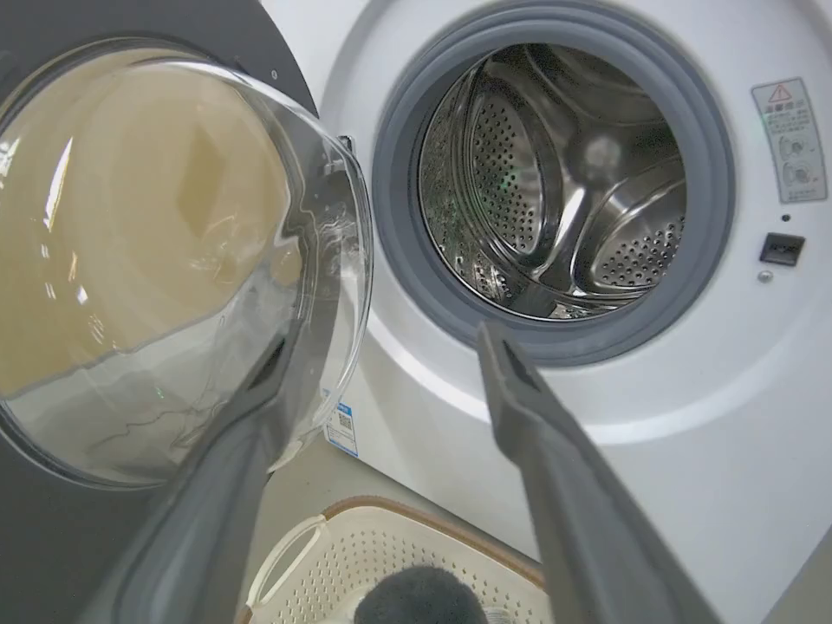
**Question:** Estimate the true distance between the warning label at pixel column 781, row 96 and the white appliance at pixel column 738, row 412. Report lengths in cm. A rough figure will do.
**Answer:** My estimate is 23 centimetres.

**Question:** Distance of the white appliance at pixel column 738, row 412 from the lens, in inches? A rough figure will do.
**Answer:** 13 inches.

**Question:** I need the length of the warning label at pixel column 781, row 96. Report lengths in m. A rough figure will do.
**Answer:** close to 0.08 metres

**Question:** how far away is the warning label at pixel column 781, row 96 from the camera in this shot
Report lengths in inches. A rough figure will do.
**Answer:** It's about 10 inches away.

